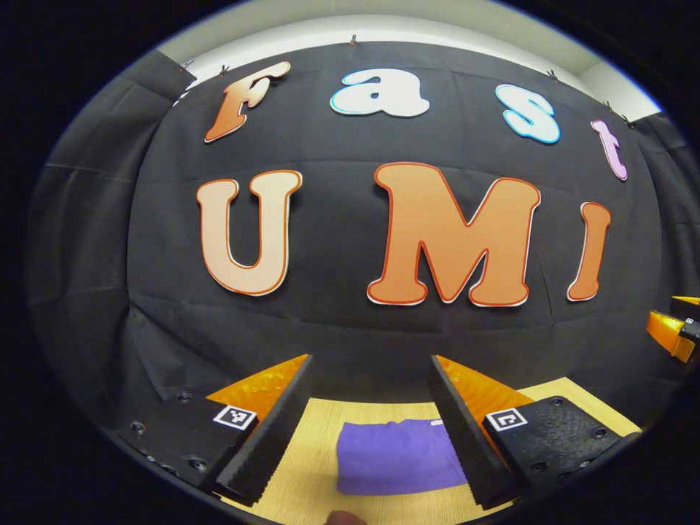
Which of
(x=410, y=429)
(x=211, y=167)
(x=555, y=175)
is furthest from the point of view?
(x=211, y=167)

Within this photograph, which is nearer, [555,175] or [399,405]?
[555,175]

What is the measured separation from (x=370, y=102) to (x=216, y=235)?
0.530m

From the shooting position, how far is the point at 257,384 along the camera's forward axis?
97mm

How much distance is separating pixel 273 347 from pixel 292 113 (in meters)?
0.687

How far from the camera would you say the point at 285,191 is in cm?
47.2

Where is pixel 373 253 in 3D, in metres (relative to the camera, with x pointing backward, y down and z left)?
(-0.458, -0.021, -0.047)

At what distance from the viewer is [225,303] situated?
1.749 feet

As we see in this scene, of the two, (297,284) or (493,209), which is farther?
(297,284)

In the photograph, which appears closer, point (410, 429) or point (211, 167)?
point (410, 429)

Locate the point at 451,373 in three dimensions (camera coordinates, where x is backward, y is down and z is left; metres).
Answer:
(-0.106, 0.070, -0.055)

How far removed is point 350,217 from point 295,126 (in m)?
0.314

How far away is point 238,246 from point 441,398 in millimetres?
540

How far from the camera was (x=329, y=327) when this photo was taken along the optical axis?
0.506 metres

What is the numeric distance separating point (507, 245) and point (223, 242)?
25.36 inches

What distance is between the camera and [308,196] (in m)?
0.471

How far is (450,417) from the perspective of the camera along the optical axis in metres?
0.077

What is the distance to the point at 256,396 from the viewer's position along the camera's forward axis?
85 millimetres

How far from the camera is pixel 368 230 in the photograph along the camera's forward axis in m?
0.455

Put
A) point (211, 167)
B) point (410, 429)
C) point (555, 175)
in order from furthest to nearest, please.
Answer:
point (211, 167)
point (410, 429)
point (555, 175)

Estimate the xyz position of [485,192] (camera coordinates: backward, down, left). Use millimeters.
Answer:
(-395, -164, -271)

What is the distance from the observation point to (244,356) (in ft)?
1.810

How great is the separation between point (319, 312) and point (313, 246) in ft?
0.536
